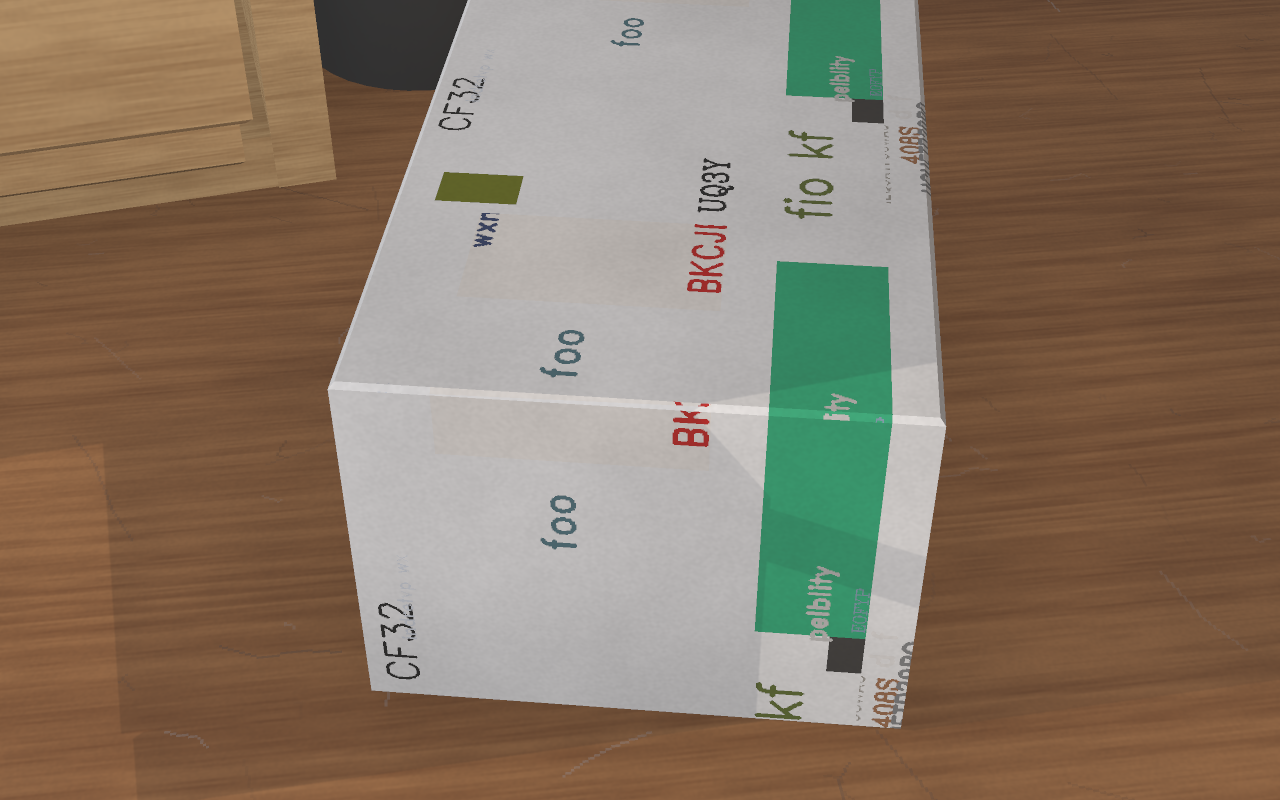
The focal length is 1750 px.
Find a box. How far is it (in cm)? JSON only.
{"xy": [653, 365], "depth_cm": 23.5}
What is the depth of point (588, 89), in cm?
29.2
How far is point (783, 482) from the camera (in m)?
0.236
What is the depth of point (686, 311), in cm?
24.5
